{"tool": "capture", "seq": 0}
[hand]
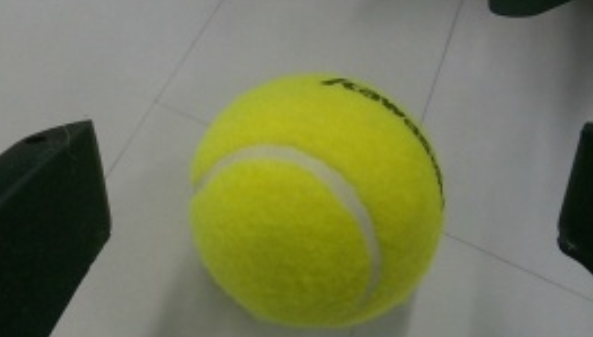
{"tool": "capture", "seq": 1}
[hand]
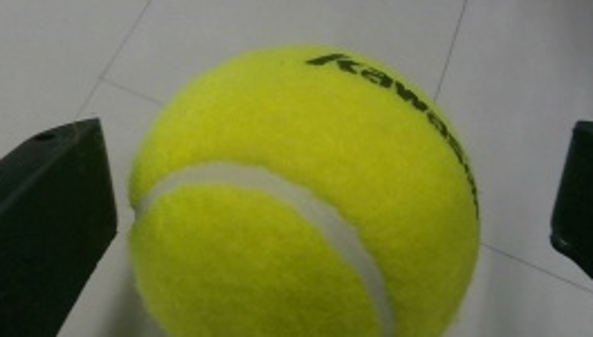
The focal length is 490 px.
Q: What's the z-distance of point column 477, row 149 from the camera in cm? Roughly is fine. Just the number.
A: 15
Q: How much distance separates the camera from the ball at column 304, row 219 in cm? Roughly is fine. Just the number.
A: 7
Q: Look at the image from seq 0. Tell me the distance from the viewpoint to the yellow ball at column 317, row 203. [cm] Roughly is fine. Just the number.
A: 10
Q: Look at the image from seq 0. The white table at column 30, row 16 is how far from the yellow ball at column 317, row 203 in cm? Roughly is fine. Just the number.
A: 14
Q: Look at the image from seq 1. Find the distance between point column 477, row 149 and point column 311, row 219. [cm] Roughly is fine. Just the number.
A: 10
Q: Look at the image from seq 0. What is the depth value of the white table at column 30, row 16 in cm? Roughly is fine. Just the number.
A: 18
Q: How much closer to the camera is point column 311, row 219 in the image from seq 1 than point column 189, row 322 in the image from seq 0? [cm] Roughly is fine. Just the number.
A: 8
